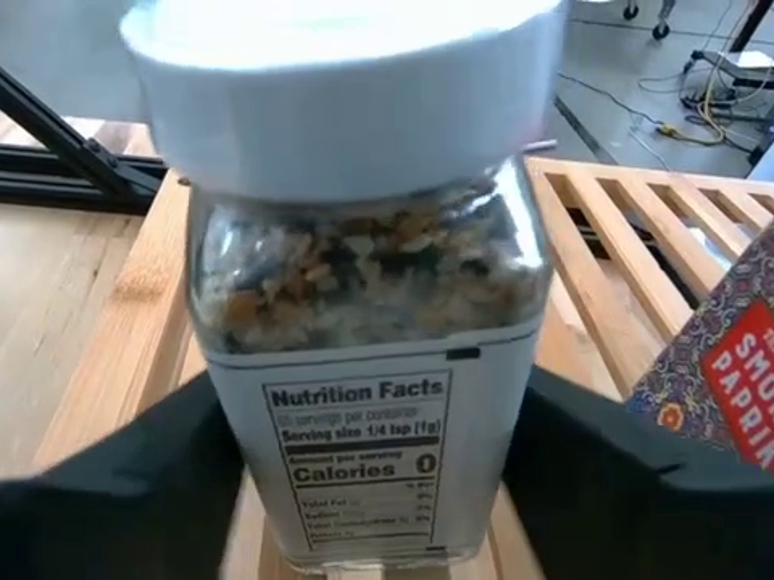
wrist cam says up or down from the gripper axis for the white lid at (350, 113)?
To face the white lid at (350, 113) head-on, the arm should shift in its camera frame up.
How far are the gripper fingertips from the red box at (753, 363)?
Measured from the fingertips, the red box at (753, 363) is 7.6 centimeters away.
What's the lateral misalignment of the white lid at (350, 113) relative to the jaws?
Seen from the wrist camera, the white lid at (350, 113) is offset from the fingertips by 0.8 centimeters left.
